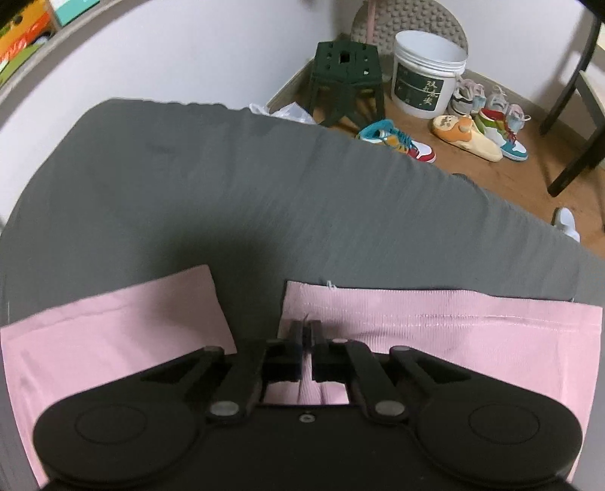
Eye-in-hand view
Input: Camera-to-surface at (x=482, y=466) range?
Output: approx. 3.3 centimeters
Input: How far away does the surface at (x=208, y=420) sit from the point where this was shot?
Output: approx. 5.0 centimeters
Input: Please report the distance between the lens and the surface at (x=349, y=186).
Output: approx. 18.4 centimeters
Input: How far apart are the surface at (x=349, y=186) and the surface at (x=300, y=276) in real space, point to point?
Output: approx. 6.9 centimeters
